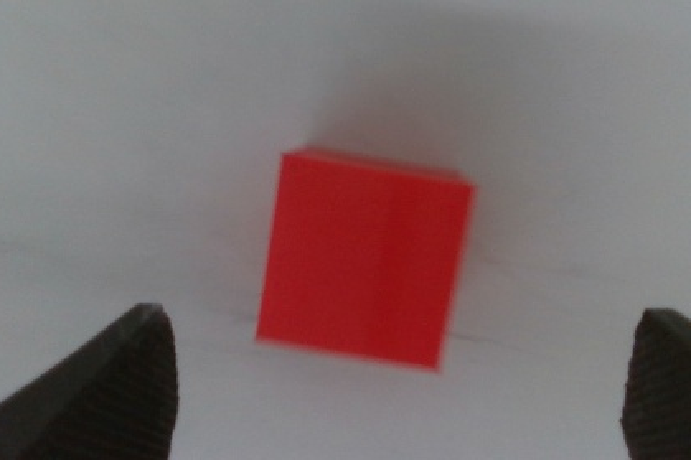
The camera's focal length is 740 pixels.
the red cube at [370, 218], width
4.5 centimetres

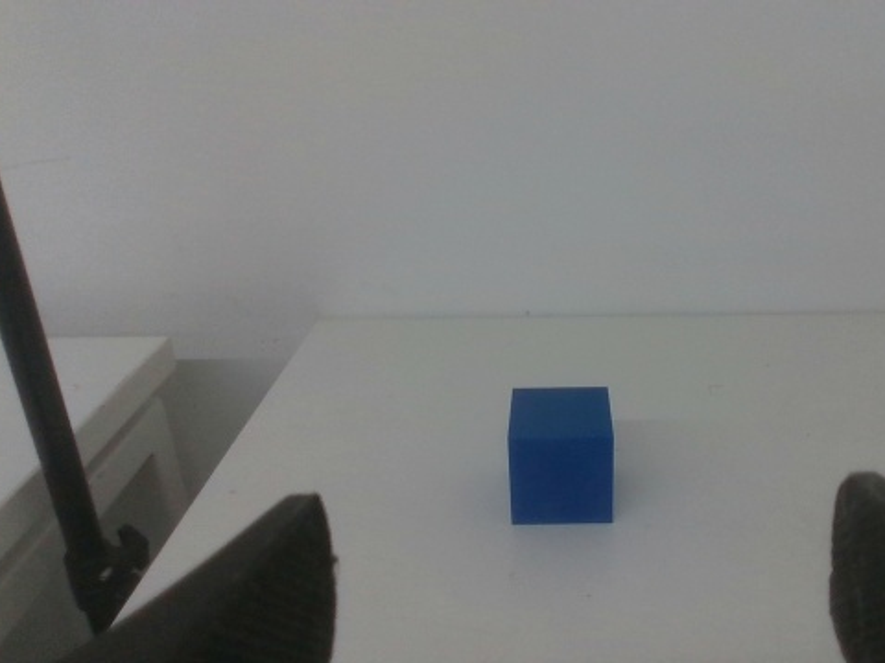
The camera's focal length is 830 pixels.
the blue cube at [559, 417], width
5.0 centimetres

